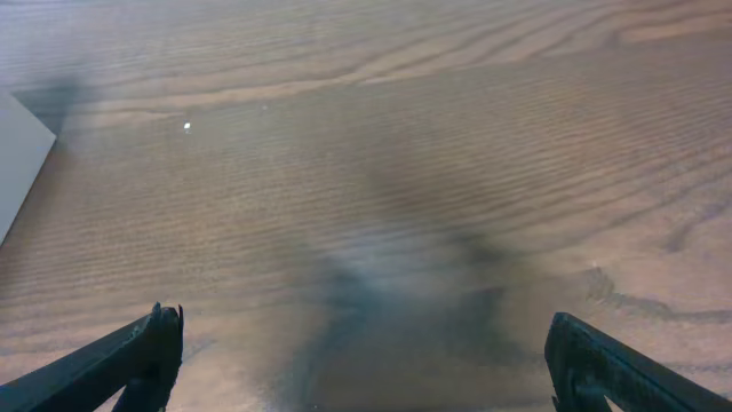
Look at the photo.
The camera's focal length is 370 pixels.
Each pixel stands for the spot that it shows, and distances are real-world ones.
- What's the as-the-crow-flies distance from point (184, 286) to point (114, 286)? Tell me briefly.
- 4.2 cm
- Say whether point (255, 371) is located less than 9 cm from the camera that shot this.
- no
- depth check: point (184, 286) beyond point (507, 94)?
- no
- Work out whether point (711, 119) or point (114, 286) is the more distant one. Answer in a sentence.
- I think point (711, 119).
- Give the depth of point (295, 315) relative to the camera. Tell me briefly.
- Depth: 20.0 cm.
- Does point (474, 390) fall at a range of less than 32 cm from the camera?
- yes
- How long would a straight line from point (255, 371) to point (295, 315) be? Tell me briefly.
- Somewhere around 3.3 cm.
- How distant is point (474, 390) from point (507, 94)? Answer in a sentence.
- They're about 21.1 cm apart.
